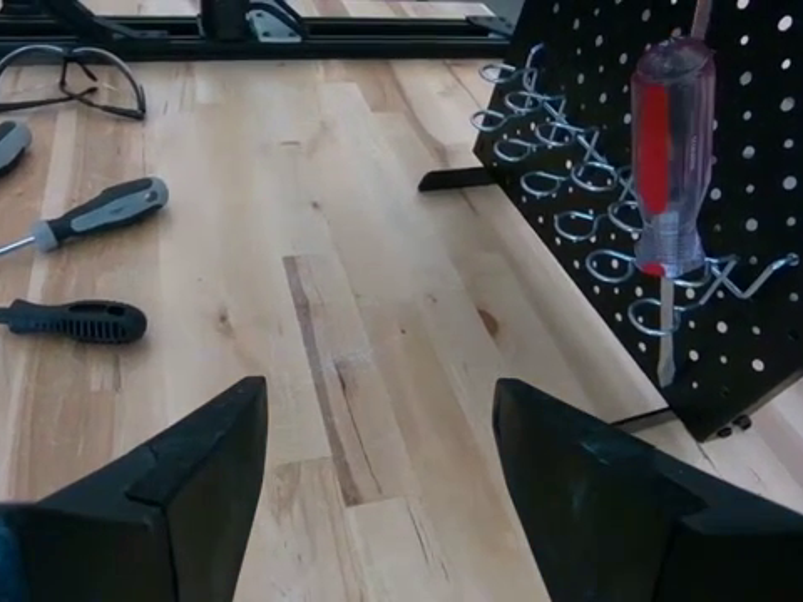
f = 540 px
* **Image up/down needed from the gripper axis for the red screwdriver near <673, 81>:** up
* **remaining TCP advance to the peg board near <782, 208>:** 0.161 meters
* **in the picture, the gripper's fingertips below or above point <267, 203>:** below
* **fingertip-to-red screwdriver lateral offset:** 0.131 meters right
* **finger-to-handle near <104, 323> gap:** 0.266 meters
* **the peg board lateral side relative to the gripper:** right
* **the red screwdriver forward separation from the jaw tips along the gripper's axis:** 0.144 meters
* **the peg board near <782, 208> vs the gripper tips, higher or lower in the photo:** higher
